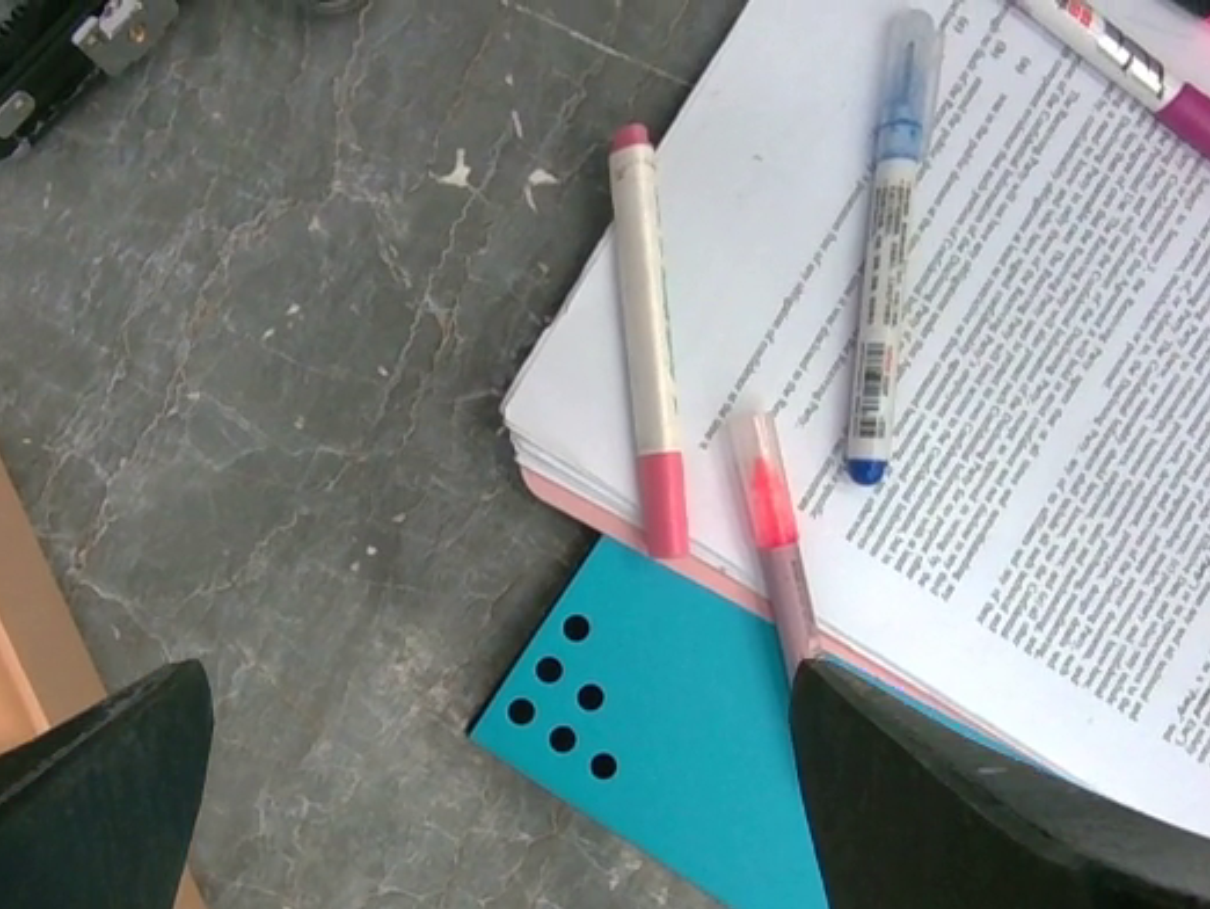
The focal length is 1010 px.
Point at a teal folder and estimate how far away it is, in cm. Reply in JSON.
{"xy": [636, 717], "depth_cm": 30.2}
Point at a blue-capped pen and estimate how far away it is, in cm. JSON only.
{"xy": [861, 453], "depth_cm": 28.8}
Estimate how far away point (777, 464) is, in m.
0.287
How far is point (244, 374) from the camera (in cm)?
30.9
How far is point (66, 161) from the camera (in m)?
0.302
